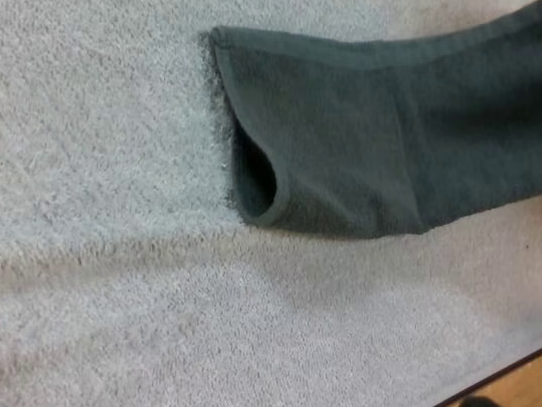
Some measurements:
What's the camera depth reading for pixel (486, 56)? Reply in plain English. I'd estimate 0.452 metres.
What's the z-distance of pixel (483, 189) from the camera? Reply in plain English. That's 0.450 metres.
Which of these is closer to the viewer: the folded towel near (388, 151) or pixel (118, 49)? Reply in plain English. Pretty sure it's pixel (118, 49).
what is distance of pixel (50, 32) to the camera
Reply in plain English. Approximately 0.307 metres.
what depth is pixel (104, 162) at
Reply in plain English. Close to 0.309 metres.
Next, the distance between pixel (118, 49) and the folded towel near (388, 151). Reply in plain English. roughly 0.199 metres
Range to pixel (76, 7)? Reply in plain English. The camera is 0.319 metres from pixel (76, 7).
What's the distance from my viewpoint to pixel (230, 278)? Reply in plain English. That's 0.339 metres.
